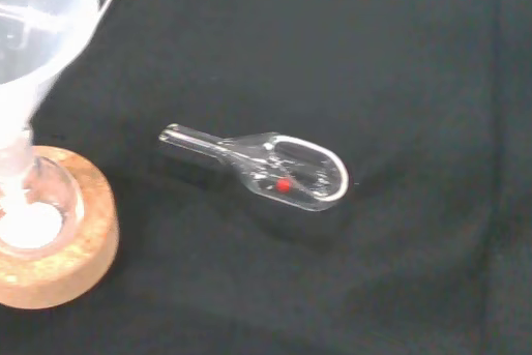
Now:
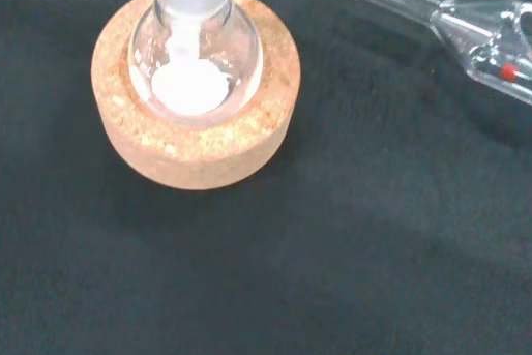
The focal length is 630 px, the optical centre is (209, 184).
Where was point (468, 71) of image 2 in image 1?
[251, 189]
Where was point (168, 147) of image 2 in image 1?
[9, 277]
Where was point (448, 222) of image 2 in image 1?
[244, 305]
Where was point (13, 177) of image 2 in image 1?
out of view
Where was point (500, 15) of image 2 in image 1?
[263, 145]
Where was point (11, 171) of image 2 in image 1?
out of view
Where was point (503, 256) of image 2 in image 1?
[286, 326]
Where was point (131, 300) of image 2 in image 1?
out of view
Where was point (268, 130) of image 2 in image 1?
[89, 253]
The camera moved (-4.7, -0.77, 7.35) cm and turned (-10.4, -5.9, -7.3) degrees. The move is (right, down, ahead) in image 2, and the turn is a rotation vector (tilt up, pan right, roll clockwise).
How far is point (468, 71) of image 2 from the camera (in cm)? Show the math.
Same point in image 1: (251, 189)
Lens distortion: small
With the camera's turn undone = (251, 189) rotated by (10.4, 5.9, 7.3) degrees = (324, 83)
Parallax in x = 324 − 468 = -144 px
Pixels from centre = 324 − 209 = 115 px
Depth = (focal length × move right − pixels from centre × move ahead) / parallax = (630 × (-4.7) − 115 × 7.35) / (-144) = (-2961 − 845.25) / (-144) = -3806.25 / (-144) = 26.4 cm
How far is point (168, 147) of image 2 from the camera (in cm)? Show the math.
Same point in image 1: (9, 277)
Lens distortion: small
With the camera's turn undone = (9, 277) rotated by (10.4, 5.9, 7.3) degrees = (77, 140)
Parallax in x = 77 − 168 = -91 px
Pixels from centre = 77 − 209 = -132 px
Depth = (focal length × move right − pixels from centre × move ahead) / parallax = (630 × (-4.7) − (-132) × 7.35) / (-91) = (-2961 − (-970.2)) / (-91) = -1990.8 / (-91) = 21.9 cm
